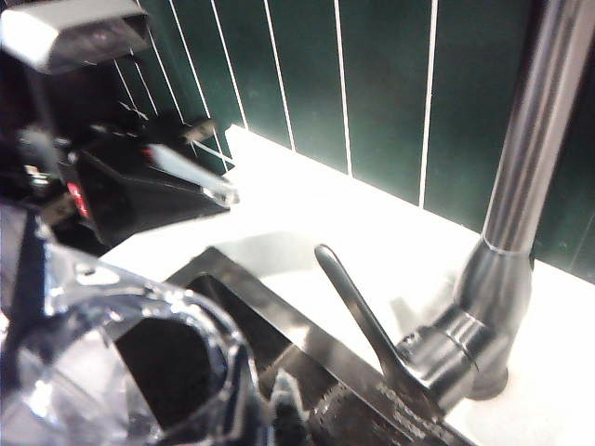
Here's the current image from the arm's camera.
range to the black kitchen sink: 30.9 centimetres
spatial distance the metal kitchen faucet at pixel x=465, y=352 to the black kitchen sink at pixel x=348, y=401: 11.2 centimetres
